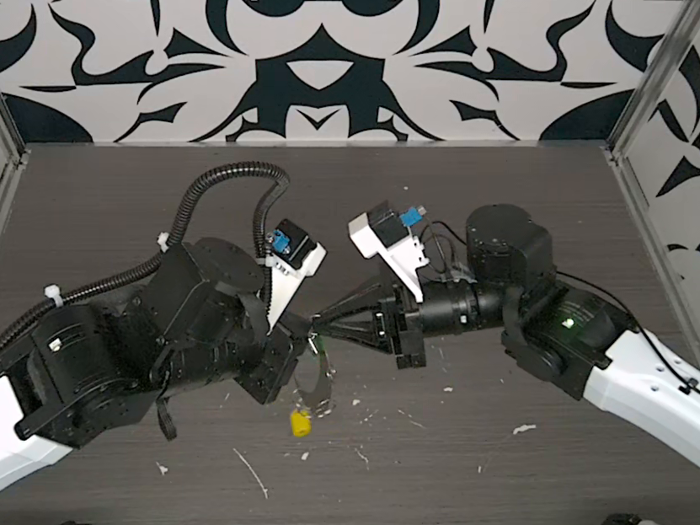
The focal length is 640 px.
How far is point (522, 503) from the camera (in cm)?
81.9
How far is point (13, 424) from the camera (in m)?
0.40
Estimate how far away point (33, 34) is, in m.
1.09
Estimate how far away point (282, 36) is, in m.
1.10
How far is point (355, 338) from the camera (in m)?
0.62
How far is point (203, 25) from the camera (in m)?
1.08
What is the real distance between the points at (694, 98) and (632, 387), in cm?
76.5
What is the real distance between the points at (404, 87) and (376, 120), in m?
0.09
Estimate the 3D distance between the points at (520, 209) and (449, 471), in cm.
45.2
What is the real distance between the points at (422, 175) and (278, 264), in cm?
78.8
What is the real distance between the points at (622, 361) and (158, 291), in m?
0.37
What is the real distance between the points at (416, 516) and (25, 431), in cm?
59.1
